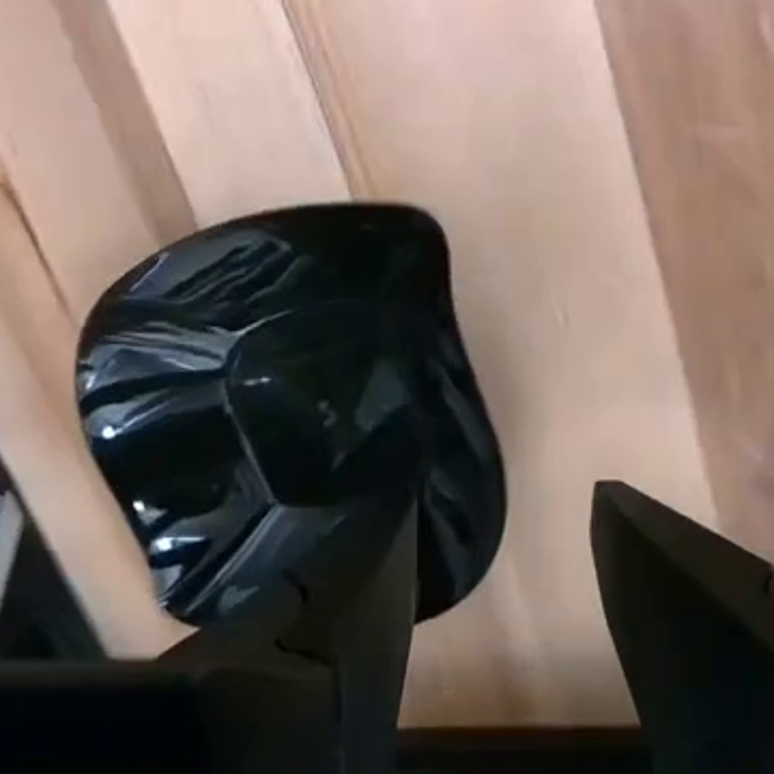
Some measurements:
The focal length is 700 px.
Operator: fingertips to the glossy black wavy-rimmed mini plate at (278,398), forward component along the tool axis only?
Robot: approx. 2.0 cm
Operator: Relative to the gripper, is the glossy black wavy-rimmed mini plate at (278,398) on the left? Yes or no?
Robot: yes
